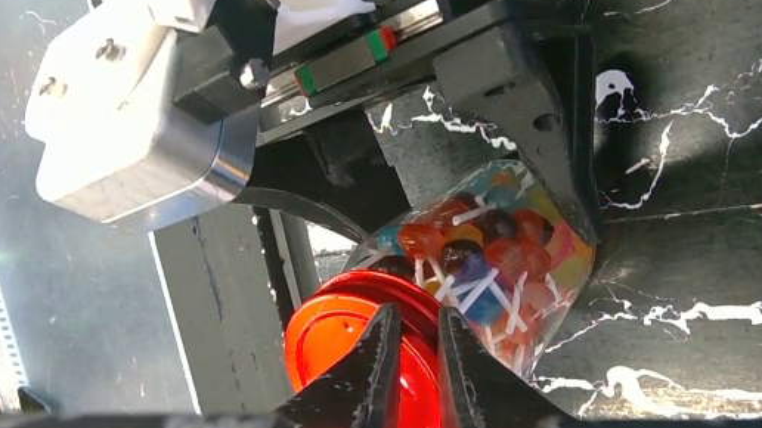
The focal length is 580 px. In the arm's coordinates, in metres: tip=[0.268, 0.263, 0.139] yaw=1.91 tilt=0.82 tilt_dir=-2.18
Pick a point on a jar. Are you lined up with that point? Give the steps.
Jar: at (491, 251)
Where the gripper would land if it went straight down: (467, 292)
Offset right in the picture ≈ -0.005 m (as if seen from straight overhead; perspective puts the point's pixel right of the landing spot)
Offset up in the picture ≈ 0.007 m
Picture right, in the arm's axes = (cos(yaw), sin(yaw)) = (cos(1.91), sin(1.91)) = (-0.333, 0.943)
Picture up, in the arm's axes = (-sin(yaw), cos(yaw)) = (-0.943, -0.333)
Move = offset right * picture right + offset up * picture up = -0.005 * (-0.333, 0.943) + 0.007 * (-0.943, -0.333) = (-0.005, -0.007) m
Goal = tip + move = (0.268, 0.263) + (-0.005, -0.007) = (0.263, 0.256) m
Length of the move = sqrt((-0.005)^2 + (-0.007)^2) = 0.009 m
Lined up (within 0.02 m)? 0.009 < 0.02, so yes
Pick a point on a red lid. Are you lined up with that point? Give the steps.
Red lid: at (330, 322)
Where the gripper would land if it went straight down: (467, 292)
Offset right in the picture ≈ -0.031 m
Offset up in the picture ≈ -0.007 m
Picture right, in the arm's axes = (cos(yaw), sin(yaw)) = (cos(1.91), sin(1.91)) = (-0.333, 0.943)
Picture up, in the arm's axes = (-sin(yaw), cos(yaw)) = (-0.943, -0.333)
Move = offset right * picture right + offset up * picture up = -0.031 * (-0.333, 0.943) + (-0.007) * (-0.943, -0.333) = (0.017, -0.027) m
Goal = tip + move = (0.268, 0.263) + (0.017, -0.027) = (0.285, 0.236) m
Length of the move = sqrt(0.017^2 + (-0.027)^2) = 0.032 m
Lined up (within 0.02 m)? 0.032 >= 0.02, so no
